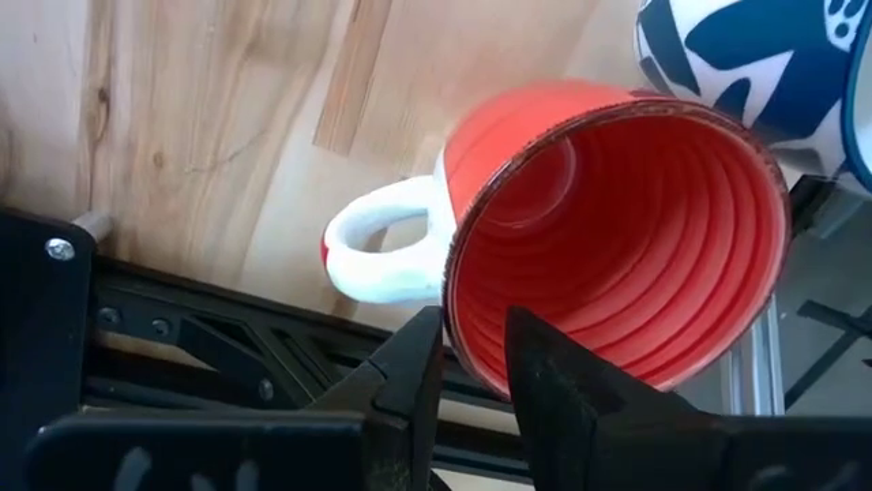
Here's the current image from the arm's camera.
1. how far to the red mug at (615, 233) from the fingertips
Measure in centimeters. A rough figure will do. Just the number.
7
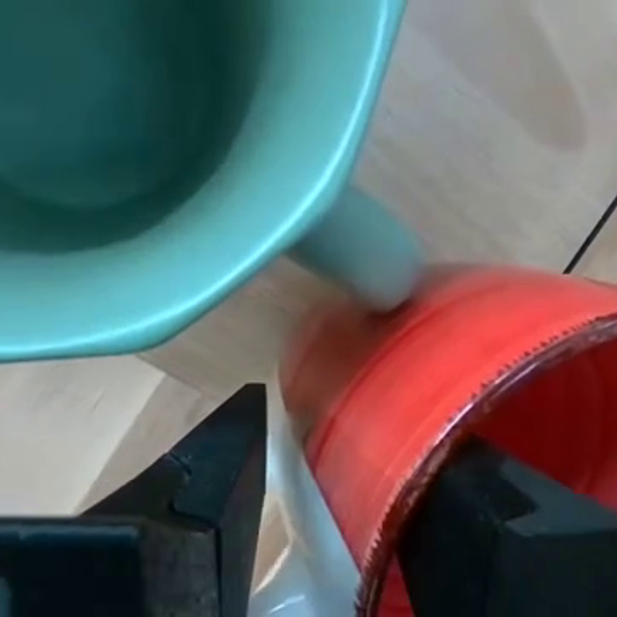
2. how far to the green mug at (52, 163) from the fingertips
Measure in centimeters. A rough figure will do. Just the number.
10
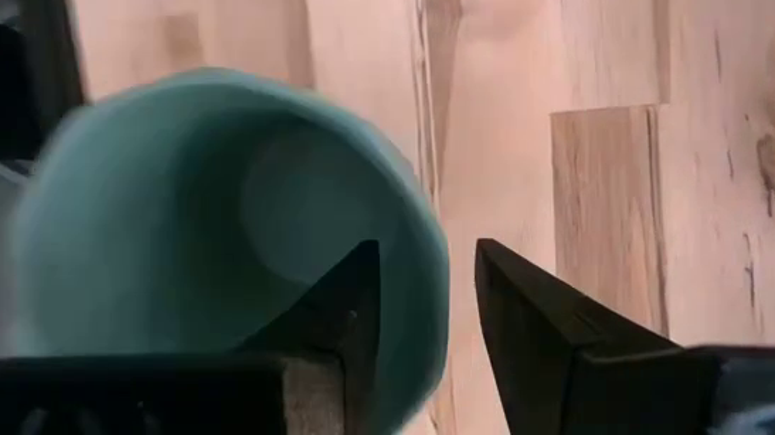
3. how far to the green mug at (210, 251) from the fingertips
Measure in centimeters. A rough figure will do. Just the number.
9
